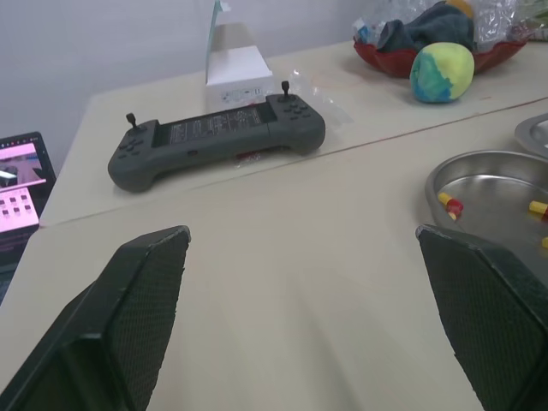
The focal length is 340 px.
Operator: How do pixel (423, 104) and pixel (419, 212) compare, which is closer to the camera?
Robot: Pixel (419, 212)
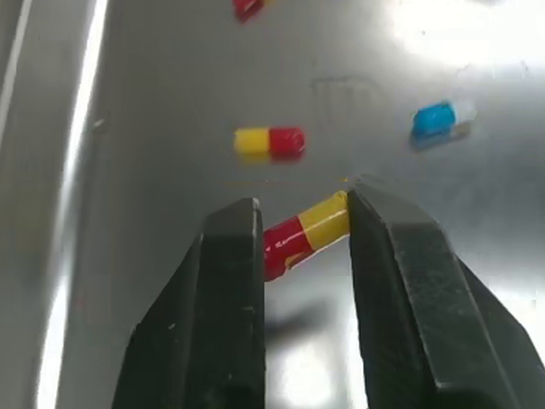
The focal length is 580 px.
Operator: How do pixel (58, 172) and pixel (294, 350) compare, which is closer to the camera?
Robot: Pixel (294, 350)
